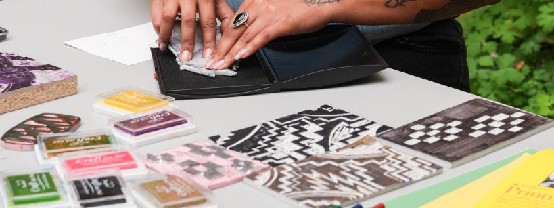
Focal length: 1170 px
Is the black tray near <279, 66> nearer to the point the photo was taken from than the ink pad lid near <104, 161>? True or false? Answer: false
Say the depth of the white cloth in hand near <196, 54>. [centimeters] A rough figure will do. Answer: 158 centimeters
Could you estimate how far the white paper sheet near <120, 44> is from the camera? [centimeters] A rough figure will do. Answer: 169 centimeters
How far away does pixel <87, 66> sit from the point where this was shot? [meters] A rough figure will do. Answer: 1.60 meters
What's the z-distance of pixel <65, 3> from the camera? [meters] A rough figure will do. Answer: 1.91 meters
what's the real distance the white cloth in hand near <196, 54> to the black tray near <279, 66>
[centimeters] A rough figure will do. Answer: 13 centimeters
